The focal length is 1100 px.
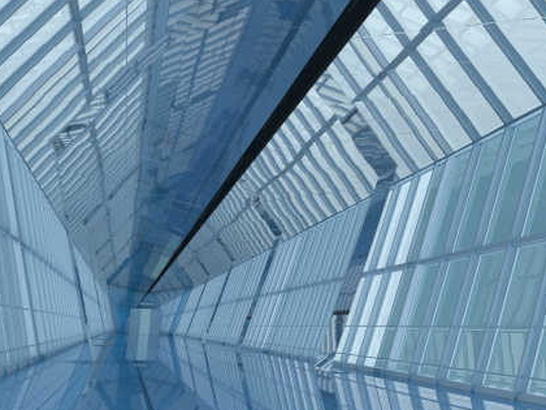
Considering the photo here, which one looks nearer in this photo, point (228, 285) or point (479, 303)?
point (479, 303)

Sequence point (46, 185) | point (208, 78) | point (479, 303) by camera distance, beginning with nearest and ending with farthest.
1. point (208, 78)
2. point (46, 185)
3. point (479, 303)

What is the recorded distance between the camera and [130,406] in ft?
37.3

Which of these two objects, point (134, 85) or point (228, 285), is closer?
point (134, 85)

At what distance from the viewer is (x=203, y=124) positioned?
57.6 ft

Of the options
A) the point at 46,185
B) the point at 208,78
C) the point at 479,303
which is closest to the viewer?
the point at 208,78

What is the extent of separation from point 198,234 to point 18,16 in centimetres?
2411

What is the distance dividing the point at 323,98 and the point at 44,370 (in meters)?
7.24

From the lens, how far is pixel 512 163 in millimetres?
37642

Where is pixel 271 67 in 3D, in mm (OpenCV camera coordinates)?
(-28, -1599, 12909)

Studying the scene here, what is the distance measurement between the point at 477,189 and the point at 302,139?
70.0 feet

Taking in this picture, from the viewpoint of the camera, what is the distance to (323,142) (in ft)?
62.2

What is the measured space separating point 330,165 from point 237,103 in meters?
7.57

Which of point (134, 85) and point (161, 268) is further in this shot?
point (161, 268)

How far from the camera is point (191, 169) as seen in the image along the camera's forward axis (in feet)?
74.5

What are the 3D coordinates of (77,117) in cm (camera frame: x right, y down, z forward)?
(-346, -157, 1994)

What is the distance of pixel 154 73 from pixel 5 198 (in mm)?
9046

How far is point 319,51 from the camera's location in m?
12.2

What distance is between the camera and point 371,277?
79.9 ft

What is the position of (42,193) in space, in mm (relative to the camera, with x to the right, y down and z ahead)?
(-4749, -328, 23667)

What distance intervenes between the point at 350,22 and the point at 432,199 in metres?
31.4

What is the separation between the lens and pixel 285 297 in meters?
43.7

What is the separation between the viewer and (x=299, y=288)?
40708mm
